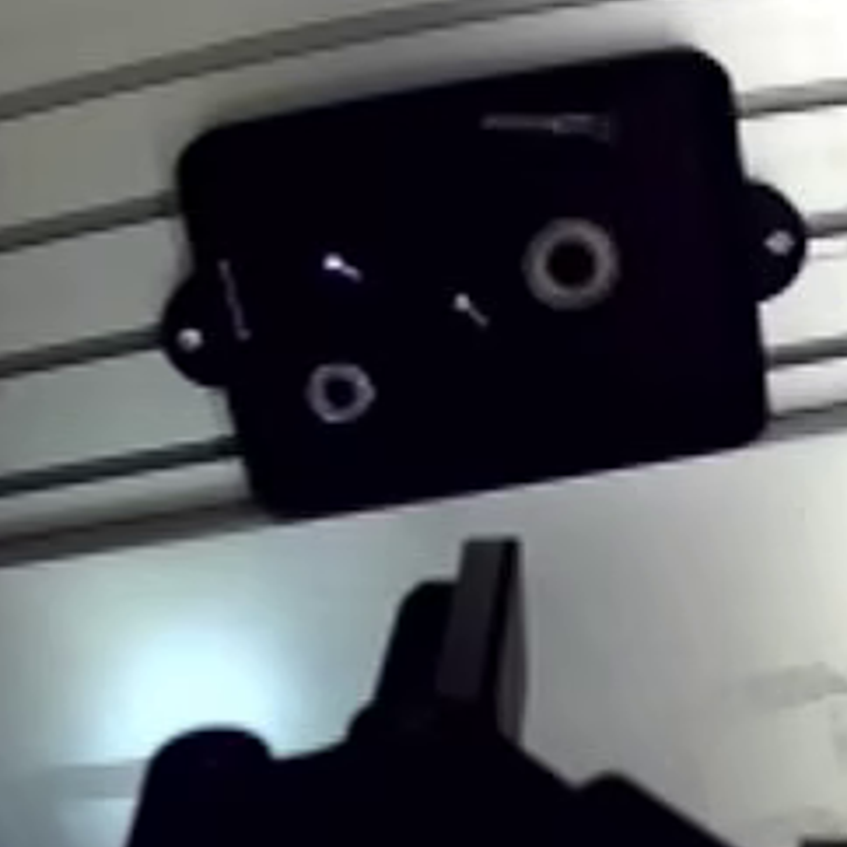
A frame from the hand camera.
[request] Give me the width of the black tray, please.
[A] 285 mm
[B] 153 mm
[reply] [B]
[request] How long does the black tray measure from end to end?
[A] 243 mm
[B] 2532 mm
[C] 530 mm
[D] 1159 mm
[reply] [A]
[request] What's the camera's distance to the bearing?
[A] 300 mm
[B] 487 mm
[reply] [B]
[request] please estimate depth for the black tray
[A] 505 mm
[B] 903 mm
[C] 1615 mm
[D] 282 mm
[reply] [A]
